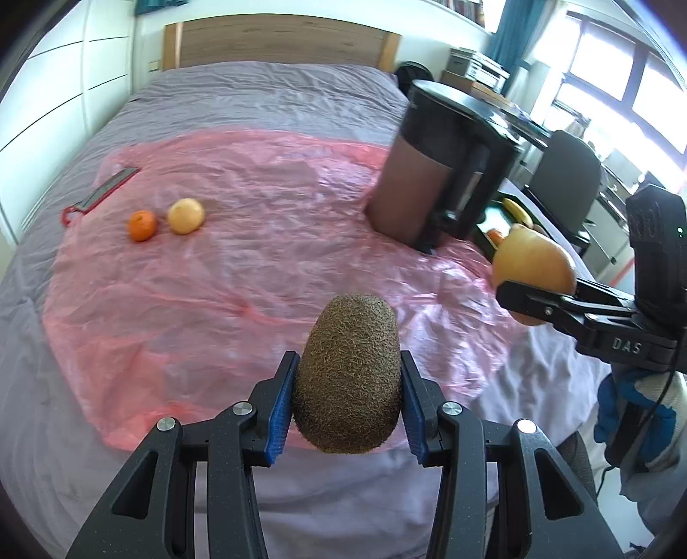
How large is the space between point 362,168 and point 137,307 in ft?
1.473

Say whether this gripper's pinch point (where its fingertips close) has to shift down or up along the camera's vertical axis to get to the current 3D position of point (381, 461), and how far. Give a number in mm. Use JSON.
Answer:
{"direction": "down", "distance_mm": 109}

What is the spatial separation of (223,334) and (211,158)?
0.351 meters

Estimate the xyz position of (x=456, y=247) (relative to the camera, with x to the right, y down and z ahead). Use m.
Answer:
(0.176, -0.066, 0.386)

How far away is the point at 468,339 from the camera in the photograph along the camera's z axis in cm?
28.1

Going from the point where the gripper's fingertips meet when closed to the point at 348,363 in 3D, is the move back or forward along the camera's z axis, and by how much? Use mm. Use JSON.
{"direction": "back", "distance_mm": 37}

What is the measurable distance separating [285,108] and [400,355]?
0.894m

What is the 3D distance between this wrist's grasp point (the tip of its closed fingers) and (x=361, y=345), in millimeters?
36

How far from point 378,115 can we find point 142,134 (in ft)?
2.667

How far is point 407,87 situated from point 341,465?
6.517 feet

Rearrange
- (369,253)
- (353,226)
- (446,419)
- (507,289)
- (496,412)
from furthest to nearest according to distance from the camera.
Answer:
(353,226) > (369,253) > (496,412) > (507,289) > (446,419)

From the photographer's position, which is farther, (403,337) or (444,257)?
(444,257)

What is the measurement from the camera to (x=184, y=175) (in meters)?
0.360

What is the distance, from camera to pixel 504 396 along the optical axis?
0.250 m

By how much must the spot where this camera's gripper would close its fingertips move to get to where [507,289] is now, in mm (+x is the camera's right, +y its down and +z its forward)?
(101, -35, 11)

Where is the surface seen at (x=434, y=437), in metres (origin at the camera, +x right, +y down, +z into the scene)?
(0.027, 0.044, 0.067)

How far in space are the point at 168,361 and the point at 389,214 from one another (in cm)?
33.8

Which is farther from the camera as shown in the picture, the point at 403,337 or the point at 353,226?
the point at 353,226

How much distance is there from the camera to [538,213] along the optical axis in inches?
25.24

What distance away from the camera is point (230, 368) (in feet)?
0.689

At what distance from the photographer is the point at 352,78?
3.604 feet

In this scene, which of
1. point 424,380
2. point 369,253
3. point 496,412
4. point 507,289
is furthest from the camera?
point 369,253

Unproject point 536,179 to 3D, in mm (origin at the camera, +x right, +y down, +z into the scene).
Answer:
(1041, -598, 1063)

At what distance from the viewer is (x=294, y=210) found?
0.359m

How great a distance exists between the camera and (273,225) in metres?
0.334

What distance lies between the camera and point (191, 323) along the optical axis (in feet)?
0.751

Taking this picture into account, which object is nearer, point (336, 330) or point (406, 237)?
point (336, 330)
